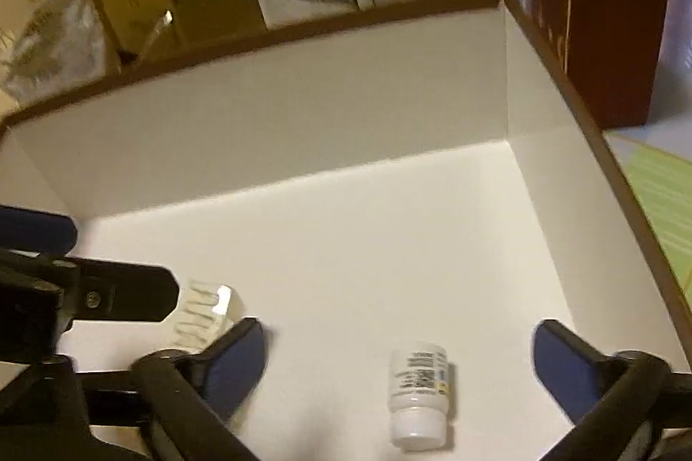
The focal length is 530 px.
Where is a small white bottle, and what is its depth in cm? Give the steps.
Location: (418, 367)
Edges: (388, 396), (448, 396)
Size in pixels = 448 - 388 = 60 px
Physical size ≈ 2.7 cm
Depth = focal length * physical size / size in pixels = 530 * 2.7 / 60 = 23.9 cm
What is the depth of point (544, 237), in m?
0.305
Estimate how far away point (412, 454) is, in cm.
23.1
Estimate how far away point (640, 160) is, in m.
0.338
